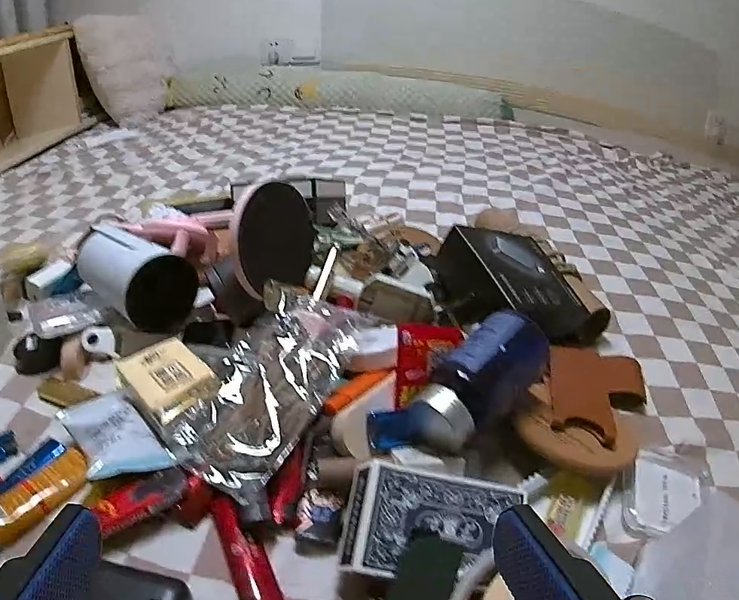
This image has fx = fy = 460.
depth from camera for the spot at pixel (466, 192)
Use inches. Tell me briefly.
=> Somewhere near 26.5 inches.
Quick one: the spot at pixel (294, 313) nearer the lens than the spot at pixel (487, 237)?
=> Yes.
Estimate the distance that separates the spot at pixel (466, 192) and the spot at pixel (487, 237). Use inches. Tell me briefly.
=> Approximately 12.3 inches.
